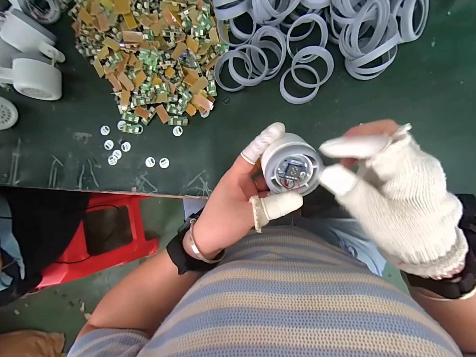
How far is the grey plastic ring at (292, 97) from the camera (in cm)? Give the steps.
Opposite edges: (282, 75), (314, 97)
Actual size ≈ 6.0 cm
Size in the image = √((314 - 282)² + (97 - 75)²) = 39 px
Focal length ≈ 210 px
Depth = focal length · actual size / size in the image = 210 · 6.0 / 39 = 32.3 cm
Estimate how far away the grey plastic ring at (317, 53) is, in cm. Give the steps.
Opposite edges: (291, 66), (334, 66)
Actual size ≈ 6.5 cm
Size in the image = 334 - 291 = 43 px
Depth = focal length · actual size / size in the image = 210 · 6.5 / 43 = 31.7 cm
